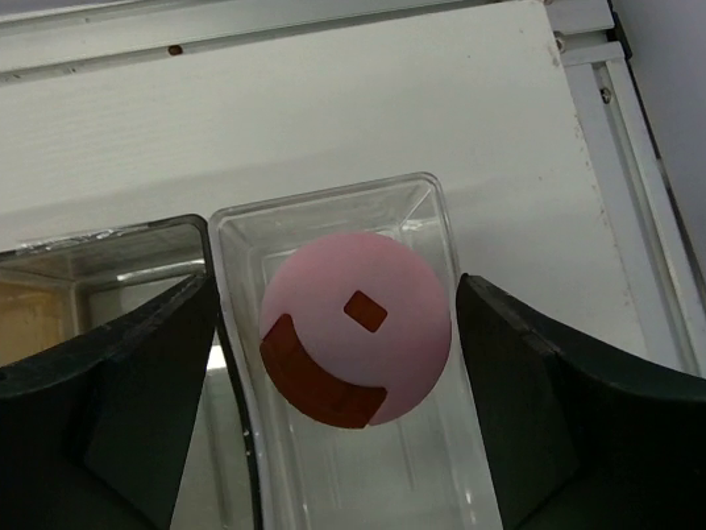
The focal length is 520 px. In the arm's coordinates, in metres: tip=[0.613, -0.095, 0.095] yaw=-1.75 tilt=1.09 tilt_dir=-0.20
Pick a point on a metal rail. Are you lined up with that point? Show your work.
Metal rail: pixel (248, 16)
Going straight down, the gripper lands at: (334, 284)
Offset right in the picture ≈ -0.044 m
Offset up in the picture ≈ 0.152 m
Picture right, in the arm's axes = (cos(yaw), sin(yaw)) = (cos(-1.75), sin(-1.75)) = (-0.178, -0.984)
Picture up, in the arm's axes = (-sin(yaw), cos(yaw)) = (0.984, -0.178)
Move = offset right × picture right + offset up × picture up = -0.044 × (-0.178, -0.984) + 0.152 × (0.984, -0.178) = (0.157, 0.016) m
Goal = tip + move = (0.613, -0.095) + (0.157, 0.016) = (0.770, -0.079) m
Length of the move = √(0.157² + 0.016²) = 0.158 m
Lined up (within 0.02 m)? 0.158 ≥ 0.02, so no
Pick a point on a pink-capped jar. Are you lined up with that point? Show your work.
Pink-capped jar: pixel (354, 324)
Going straight down, the gripper lands at: (334, 284)
Offset right in the picture ≈ 0.005 m
Offset up in the picture ≈ -0.012 m
Picture right, in the arm's axes = (cos(yaw), sin(yaw)) = (cos(-1.75), sin(-1.75)) = (-0.178, -0.984)
Picture up, in the arm's axes = (-sin(yaw), cos(yaw)) = (0.984, -0.178)
Move = offset right × picture right + offset up × picture up = 0.005 × (-0.178, -0.984) + (-0.012) × (0.984, -0.178) = (-0.013, -0.003) m
Goal = tip + move = (0.613, -0.095) + (-0.013, -0.003) = (0.600, -0.098) m
Length of the move = √((-0.013)² + (-0.003)²) = 0.013 m
Lined up (within 0.02 m)? 0.013 < 0.02, so yes
